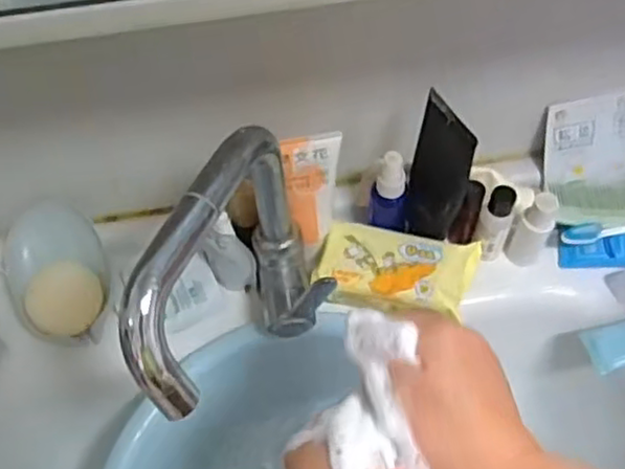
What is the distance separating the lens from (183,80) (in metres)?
0.601

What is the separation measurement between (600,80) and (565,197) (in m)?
0.107

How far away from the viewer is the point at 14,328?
1.942ft

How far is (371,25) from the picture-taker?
57.7cm

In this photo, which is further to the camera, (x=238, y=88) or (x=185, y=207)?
(x=238, y=88)

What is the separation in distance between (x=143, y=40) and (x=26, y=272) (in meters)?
0.216

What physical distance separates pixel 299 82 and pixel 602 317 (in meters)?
0.326

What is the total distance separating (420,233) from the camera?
59.6 cm

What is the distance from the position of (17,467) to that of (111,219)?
0.216 metres

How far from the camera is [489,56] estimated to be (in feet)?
1.921

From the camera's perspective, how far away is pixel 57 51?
567mm

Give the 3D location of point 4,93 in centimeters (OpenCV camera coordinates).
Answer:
(-24.7, -11.3, 55.6)

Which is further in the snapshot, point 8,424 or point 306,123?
point 306,123

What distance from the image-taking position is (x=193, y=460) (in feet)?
1.898

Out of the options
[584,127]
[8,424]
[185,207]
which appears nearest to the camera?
[185,207]

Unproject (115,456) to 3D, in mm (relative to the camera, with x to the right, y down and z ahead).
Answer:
(-151, 170, 531)

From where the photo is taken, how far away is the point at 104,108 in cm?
59.2

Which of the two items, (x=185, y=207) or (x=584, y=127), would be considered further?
(x=584, y=127)

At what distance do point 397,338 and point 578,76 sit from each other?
358 mm

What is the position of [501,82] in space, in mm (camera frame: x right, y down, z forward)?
(162, -130, 599)

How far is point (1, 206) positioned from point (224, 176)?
10.48 inches

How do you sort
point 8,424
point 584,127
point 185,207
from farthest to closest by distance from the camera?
1. point 584,127
2. point 8,424
3. point 185,207

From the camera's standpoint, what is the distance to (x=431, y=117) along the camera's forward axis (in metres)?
0.517
